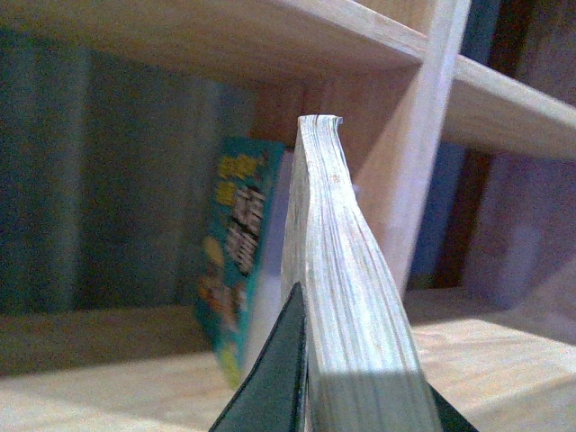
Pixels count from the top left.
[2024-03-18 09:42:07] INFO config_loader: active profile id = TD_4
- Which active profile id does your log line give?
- TD_4
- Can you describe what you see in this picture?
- I see a pale, book-like object standing upright close to the camera, with dark gripper parts at the bottom edge and a light wooden shelf behind it holding a teal book with yellow and white lettering.
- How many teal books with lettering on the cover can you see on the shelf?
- I can see one teal book.
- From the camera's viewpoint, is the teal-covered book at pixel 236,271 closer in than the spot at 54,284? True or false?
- True.
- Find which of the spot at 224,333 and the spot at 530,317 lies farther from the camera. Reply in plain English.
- The spot at 530,317, it's more distant.
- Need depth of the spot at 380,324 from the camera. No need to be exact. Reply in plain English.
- I'd say 7 cm.
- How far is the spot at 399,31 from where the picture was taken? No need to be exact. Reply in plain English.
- Around 24 cm.
